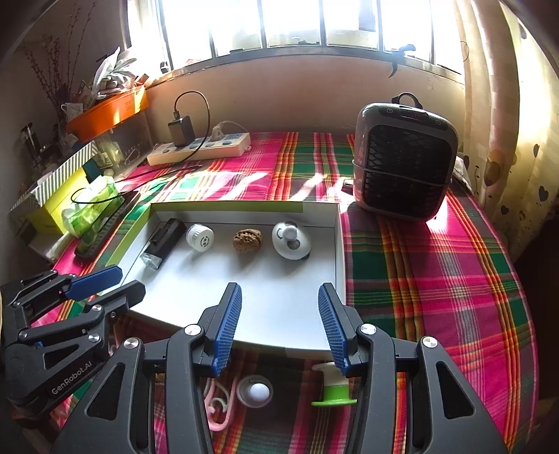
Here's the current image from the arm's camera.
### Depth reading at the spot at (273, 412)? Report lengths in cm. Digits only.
11.6

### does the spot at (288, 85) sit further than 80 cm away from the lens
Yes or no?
no

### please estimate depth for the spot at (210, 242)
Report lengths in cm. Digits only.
23.1

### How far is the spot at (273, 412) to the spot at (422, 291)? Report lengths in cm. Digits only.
16.9

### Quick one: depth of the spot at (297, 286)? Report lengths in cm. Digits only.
19.0

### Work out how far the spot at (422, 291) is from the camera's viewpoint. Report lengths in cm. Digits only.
16.8

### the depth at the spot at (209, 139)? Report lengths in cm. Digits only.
43.5

